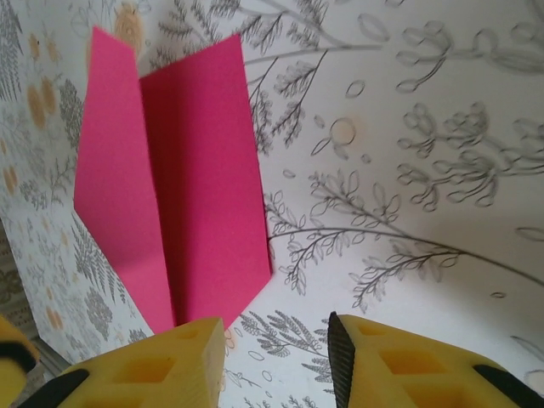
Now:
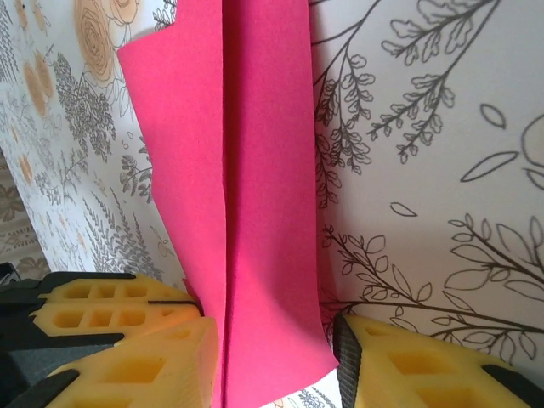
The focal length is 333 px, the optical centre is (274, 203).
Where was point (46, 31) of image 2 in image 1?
[57, 63]
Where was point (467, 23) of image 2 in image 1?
[306, 79]
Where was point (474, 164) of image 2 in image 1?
[316, 145]
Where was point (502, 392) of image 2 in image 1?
on the gripper
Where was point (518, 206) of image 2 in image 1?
[334, 164]
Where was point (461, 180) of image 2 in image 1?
[312, 154]
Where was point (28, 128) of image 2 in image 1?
[21, 141]
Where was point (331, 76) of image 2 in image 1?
[252, 102]
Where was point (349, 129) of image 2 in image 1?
[262, 130]
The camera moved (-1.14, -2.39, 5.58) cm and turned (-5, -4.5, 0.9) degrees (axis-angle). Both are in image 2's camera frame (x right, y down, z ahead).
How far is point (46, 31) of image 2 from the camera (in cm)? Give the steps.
Match in image 1: (57, 63)
Lens distortion: small
With the camera's turn undone = (57, 63) rotated by (5, 4.5, -0.9) degrees = (82, 38)
Disparity in x = 82 - 46 = 36 px
Pixels from centre = 82 - 274 = -192 px
Depth = (focal length * move right - pixels from centre * move ahead) / disparity = (333 * (-1.14) - (-192) * 5.58) / 36 = (-379.62 - (-1071.36)) / 36 = 691.74 / 36 = 19.2 cm
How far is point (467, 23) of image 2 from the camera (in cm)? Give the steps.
Match in image 1: (306, 79)
Lens distortion: small
With the camera's turn undone = (306, 79) rotated by (5, 4.5, -0.9) degrees = (332, 42)
Disparity in x = 332 - 467 = -135 px
Pixels from centre = 332 - 274 = 58 px
Depth = (focal length * move right - pixels from centre * move ahead) / disparity = (333 * (-1.14) - 58 * 5.58) / (-135) = (-379.62 - 323.64) / (-135) = -703.26 / (-135) = 5.2 cm
